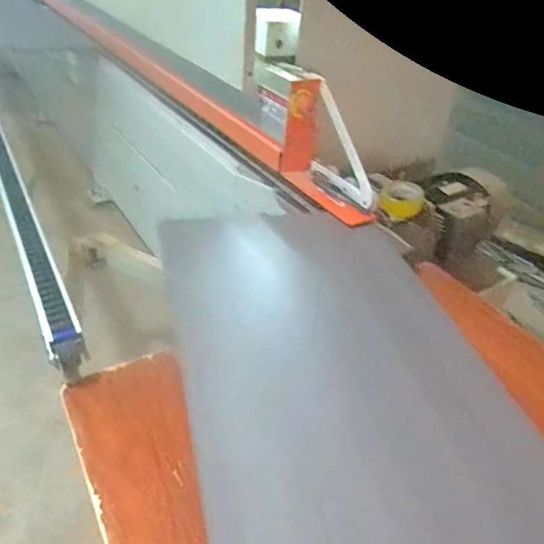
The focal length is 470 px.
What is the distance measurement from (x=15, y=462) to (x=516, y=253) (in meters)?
2.20

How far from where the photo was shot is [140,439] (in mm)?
623

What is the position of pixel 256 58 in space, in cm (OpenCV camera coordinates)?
(-3.5, -47.0, 104.4)

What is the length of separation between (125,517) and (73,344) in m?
0.26

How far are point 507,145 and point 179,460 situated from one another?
7.081 ft

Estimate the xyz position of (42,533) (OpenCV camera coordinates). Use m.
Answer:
(-0.608, 0.692, 1.251)

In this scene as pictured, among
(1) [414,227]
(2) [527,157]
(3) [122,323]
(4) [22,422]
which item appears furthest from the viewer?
(2) [527,157]

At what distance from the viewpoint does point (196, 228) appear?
2.829ft

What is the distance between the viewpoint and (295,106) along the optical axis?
1.02 metres

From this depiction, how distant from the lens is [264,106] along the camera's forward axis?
1.08 metres

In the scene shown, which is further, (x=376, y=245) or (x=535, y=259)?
(x=535, y=259)

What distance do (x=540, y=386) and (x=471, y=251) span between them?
1.610ft

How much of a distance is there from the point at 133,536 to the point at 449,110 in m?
1.40

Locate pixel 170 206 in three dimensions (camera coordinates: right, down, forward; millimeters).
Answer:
(-409, -263, 1913)

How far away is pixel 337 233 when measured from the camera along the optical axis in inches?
37.23

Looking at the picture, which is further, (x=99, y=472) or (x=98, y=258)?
(x=98, y=258)

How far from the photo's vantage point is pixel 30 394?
148.9cm

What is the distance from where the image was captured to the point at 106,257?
1537 mm

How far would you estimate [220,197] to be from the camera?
74.73 inches

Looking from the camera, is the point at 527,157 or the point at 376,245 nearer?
the point at 376,245

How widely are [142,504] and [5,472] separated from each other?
106.5cm

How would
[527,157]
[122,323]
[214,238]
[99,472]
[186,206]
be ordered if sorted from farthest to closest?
[527,157]
[186,206]
[122,323]
[214,238]
[99,472]

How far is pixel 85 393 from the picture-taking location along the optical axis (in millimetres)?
662
